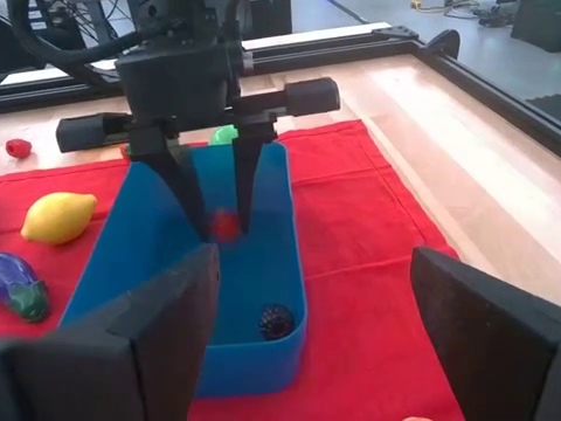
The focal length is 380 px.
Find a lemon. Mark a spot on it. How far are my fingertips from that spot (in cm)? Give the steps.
Where the fingertips would meet: pixel (315, 274), depth ≈ 10.9 cm
Lemon: pixel (59, 215), depth ≈ 32.0 cm
Forward = object depth − fingertip depth = 32.0 − 10.9 = 21.1 cm
Right of the fingertips ≈ -19.6 cm
Down from the fingertips ≈ -1.4 cm
Total distance = √(forward² + right² + down²) = √(21.1² + (-19.6)² + (-1.4)²) = 28.8 cm
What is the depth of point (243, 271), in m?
0.297
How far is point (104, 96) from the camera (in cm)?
58.4
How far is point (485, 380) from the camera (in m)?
0.075
